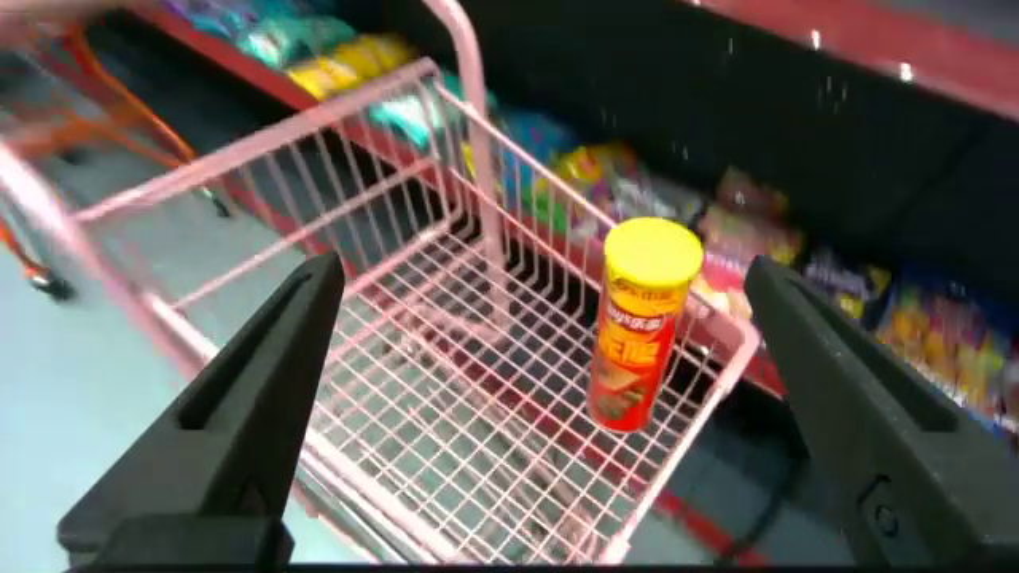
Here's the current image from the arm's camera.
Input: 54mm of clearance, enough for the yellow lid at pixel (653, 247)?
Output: no
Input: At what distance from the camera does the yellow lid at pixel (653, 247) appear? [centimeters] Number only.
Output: 36.6
